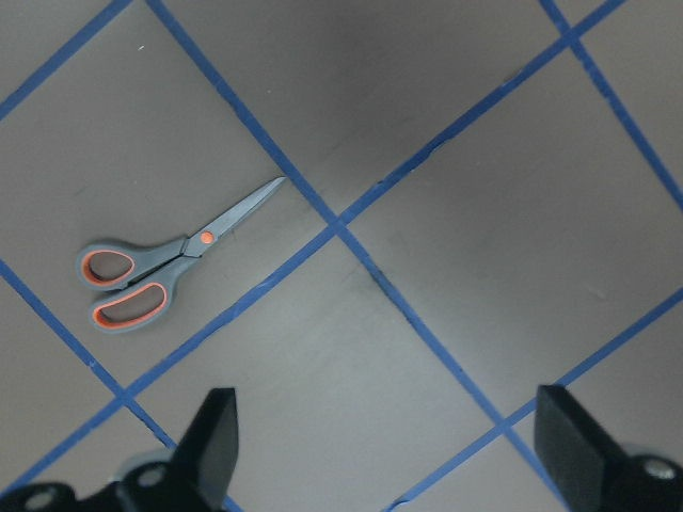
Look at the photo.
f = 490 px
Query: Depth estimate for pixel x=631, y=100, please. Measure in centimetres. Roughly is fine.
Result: About 40 cm.
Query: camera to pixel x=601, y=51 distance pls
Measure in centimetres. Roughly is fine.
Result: About 39 cm.
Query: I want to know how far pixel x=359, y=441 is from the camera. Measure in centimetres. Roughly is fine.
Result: About 43 cm.
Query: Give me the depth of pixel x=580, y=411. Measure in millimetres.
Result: About 129 mm.
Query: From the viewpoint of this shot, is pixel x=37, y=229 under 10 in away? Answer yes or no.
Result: No.
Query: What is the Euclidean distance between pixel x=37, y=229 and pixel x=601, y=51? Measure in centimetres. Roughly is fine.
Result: About 47 cm.
